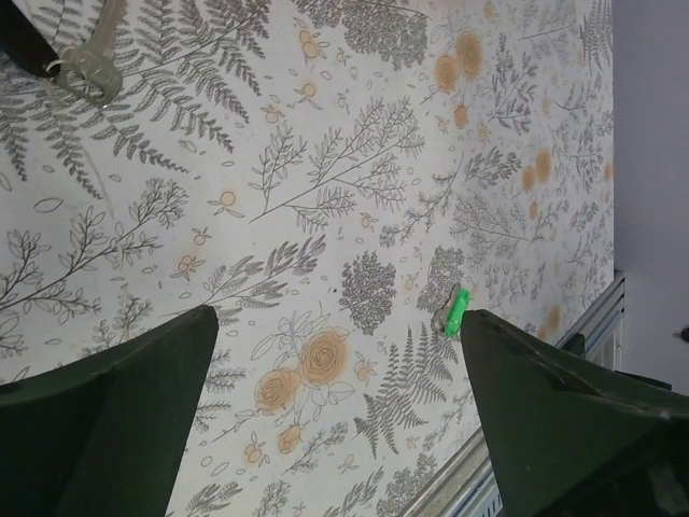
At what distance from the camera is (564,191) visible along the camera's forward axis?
0.530 m

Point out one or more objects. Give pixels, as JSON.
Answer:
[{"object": "green key", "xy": [458, 310]}]

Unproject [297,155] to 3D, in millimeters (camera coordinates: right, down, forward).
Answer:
(-31, -67, 259)

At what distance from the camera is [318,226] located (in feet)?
0.904

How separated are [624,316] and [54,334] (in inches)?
34.18

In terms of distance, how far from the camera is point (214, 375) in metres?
0.237

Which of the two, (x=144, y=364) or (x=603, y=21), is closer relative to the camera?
(x=144, y=364)

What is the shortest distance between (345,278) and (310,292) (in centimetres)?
3.1

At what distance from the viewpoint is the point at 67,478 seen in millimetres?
71

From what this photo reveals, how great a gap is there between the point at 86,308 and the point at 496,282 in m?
0.372

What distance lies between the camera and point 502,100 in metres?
0.409

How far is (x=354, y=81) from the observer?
0.283m

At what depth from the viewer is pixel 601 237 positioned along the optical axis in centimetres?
64.2

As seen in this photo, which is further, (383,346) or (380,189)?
(383,346)

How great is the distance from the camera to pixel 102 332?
0.646 feet

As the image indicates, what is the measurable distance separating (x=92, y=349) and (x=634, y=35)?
0.779 meters

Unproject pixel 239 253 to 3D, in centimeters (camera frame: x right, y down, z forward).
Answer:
(-6.2, -0.6, 24.0)

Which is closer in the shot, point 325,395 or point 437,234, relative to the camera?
point 325,395
